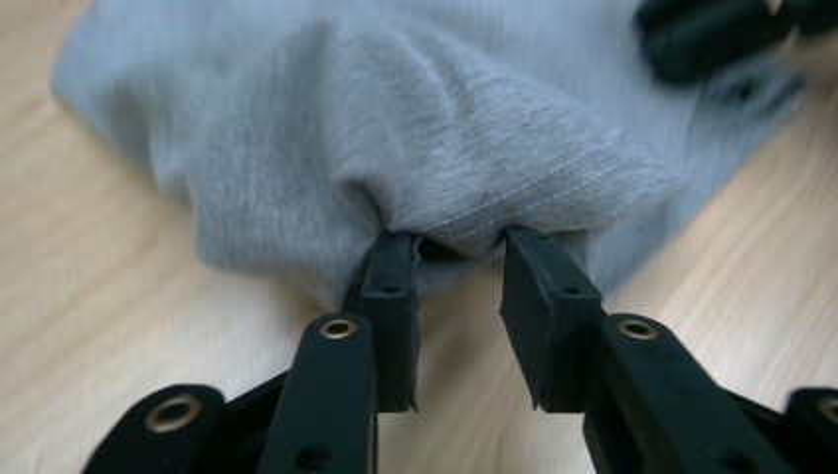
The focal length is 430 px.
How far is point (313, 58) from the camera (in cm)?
10.0
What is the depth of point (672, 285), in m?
0.13
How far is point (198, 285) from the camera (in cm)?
13.7
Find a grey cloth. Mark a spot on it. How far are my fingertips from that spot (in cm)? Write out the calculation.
Where the fingertips would meet: pixel (455, 265), depth ≈ 11.4 cm
Grey cloth: pixel (338, 121), depth ≈ 9.6 cm
Ahead = object depth − fingertip depth = 9.6 − 11.4 = -1.8 cm
Right of the fingertips ≈ -2.8 cm
Down from the fingertips ≈ -3.4 cm
Straight-line distance = √(ahead² + right² + down²) = √((-1.8)² + (-2.8)² + (-3.4)²) = 4.8 cm
